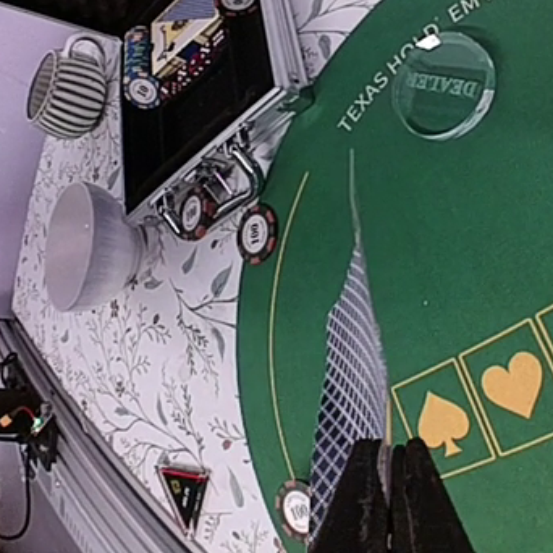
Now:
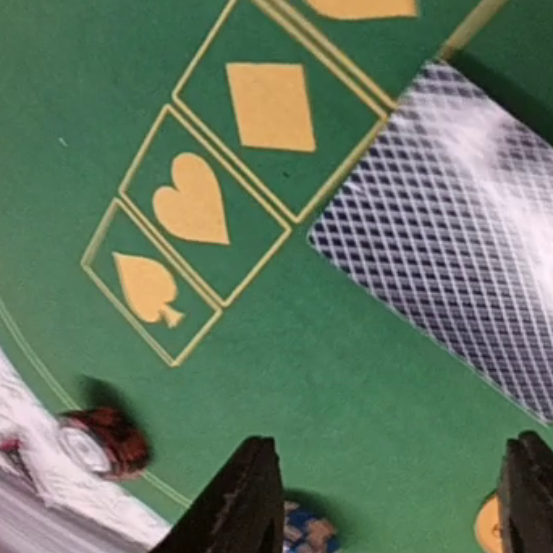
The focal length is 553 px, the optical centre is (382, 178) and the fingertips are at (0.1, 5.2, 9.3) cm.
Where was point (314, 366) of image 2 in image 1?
[542, 512]
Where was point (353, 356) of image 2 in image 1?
out of view
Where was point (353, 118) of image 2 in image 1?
out of view
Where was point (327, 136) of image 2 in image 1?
out of view
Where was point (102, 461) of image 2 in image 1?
[308, 526]
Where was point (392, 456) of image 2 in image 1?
out of view
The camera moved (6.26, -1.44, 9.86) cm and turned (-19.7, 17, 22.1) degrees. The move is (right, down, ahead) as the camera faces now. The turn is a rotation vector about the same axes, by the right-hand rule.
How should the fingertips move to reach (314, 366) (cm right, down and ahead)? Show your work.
Same point in image 1: (542, 512)
Lens distortion: too large to triangulate
Depth ≈ 17.1 cm
Right of the camera ≈ -2.2 cm
Down from the camera ≈ 6.1 cm
From the fingertips = (right, down, depth) − fingertips = (-2.2, 6.1, 17.1) − (0.1, 5.2, 9.3) = (-2.3, 0.9, 7.8) cm
Between the fingers? no
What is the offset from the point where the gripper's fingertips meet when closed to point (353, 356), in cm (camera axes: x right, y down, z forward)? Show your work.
Same point in image 1: out of view, so can't triangulate
Depth ≈ 16.5 cm
Right of the camera ≈ -0.9 cm
Down from the camera ≈ 5.5 cm
From the fingertips = (right, down, depth) − fingertips = (-0.9, 5.5, 16.5) − (0.1, 5.2, 9.3) = (-1.0, 0.3, 7.2) cm
Between the fingers? no
